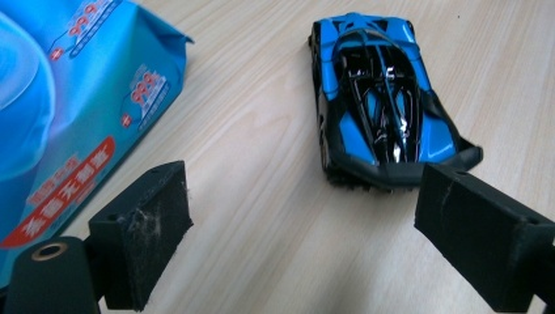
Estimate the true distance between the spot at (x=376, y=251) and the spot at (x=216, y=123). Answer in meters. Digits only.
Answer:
0.117
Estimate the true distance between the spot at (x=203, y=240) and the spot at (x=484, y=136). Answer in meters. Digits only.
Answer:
0.169
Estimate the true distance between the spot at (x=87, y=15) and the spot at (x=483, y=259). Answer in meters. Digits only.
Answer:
0.192
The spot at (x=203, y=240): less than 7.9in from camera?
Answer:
Yes.
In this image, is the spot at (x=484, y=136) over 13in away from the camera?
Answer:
No.
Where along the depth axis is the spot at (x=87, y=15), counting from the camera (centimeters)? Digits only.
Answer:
14.4
